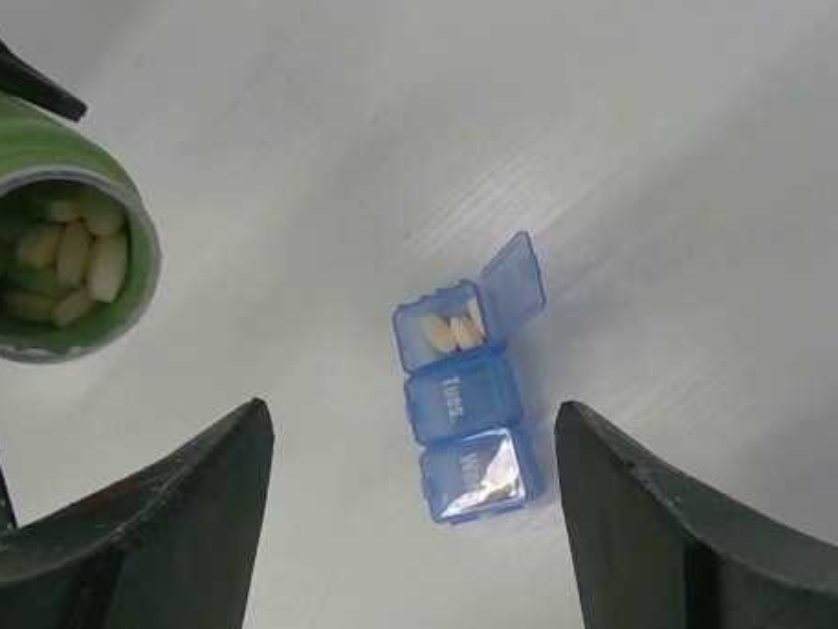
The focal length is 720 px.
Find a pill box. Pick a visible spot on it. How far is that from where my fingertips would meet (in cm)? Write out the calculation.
Where the fingertips would meet: at (414, 421), depth: about 14.9 cm
Pill box: at (463, 400), depth: about 26.3 cm
Forward = object depth - fingertip depth = 26.3 - 14.9 = 11.4 cm
Right of the fingertips: about 1.5 cm
Down from the fingertips: about 0.8 cm
Straight-line distance = sqrt(forward^2 + right^2 + down^2) = sqrt(11.4^2 + 1.5^2 + 0.8^2) = 11.5 cm
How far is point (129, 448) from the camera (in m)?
0.380
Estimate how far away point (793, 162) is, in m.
0.241
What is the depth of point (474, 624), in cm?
27.1
